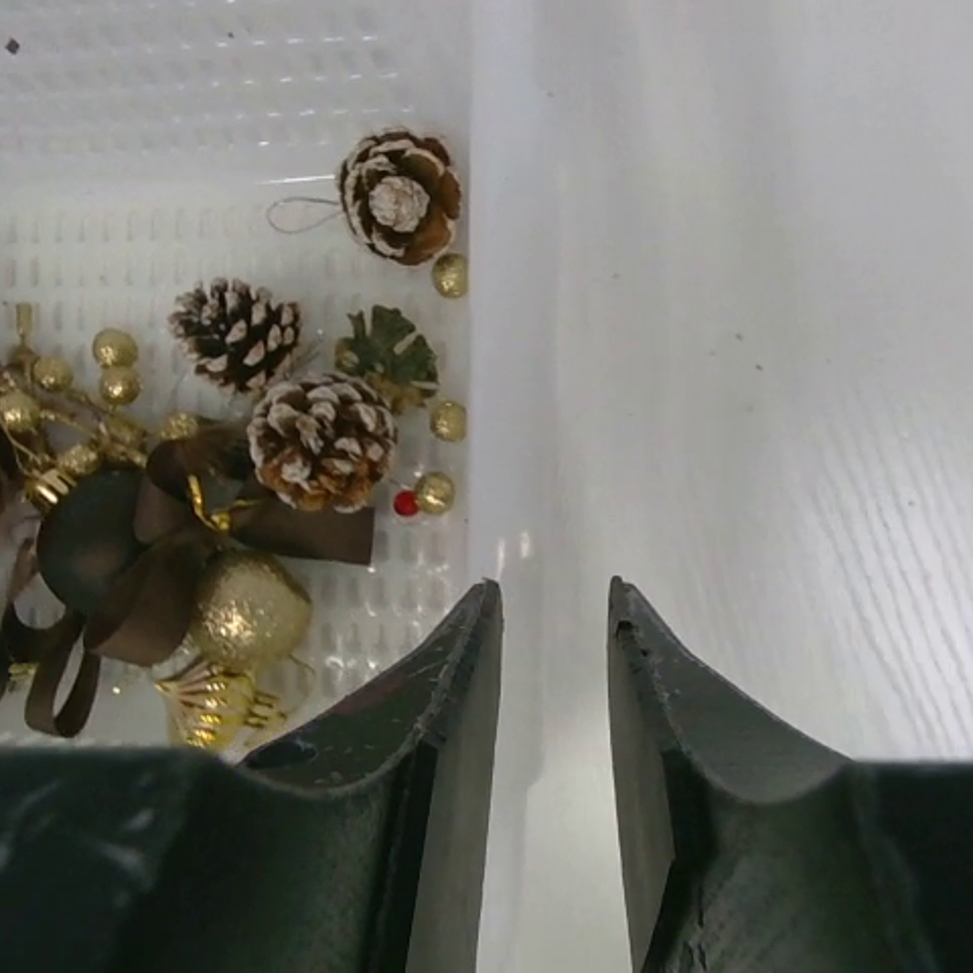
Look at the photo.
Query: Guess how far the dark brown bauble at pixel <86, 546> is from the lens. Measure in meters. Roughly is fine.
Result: 0.24
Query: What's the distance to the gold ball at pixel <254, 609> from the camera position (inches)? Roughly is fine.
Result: 10
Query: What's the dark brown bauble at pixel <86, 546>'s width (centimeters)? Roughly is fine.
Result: 4
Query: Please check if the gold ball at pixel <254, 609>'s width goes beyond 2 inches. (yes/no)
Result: No
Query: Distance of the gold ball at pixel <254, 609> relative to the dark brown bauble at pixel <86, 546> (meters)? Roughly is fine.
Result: 0.05
